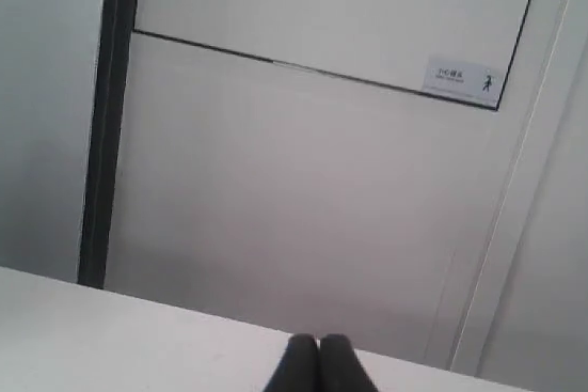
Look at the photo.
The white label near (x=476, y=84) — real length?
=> 144 millimeters.
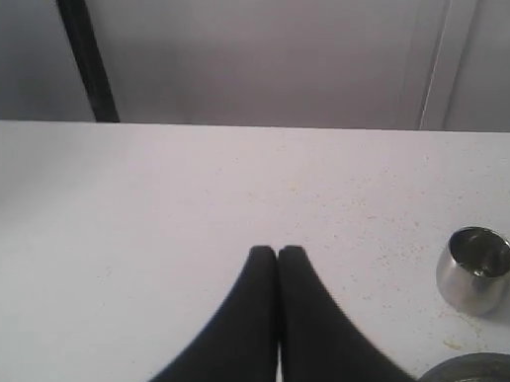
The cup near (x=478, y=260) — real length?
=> 93 millimeters.
